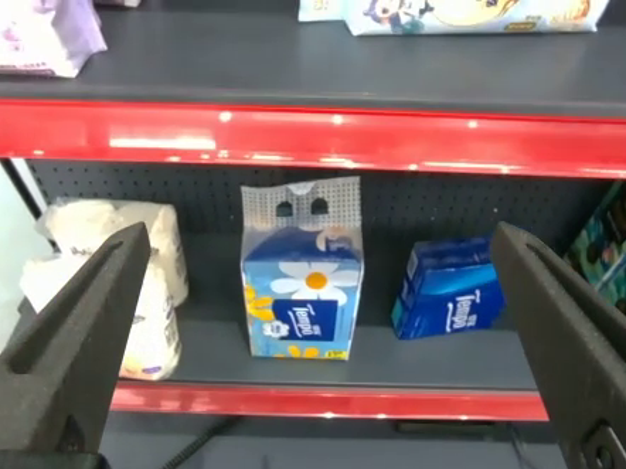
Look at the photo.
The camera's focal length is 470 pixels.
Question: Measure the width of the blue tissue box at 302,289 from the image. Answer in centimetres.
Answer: Around 13.1 cm, I'd say.

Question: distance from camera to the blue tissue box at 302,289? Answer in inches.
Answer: Looks like 20.9 in.

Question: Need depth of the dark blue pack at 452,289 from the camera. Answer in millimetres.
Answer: Somewhere near 583 mm.

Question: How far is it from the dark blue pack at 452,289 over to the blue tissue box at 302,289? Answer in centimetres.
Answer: About 19.6 cm apart.

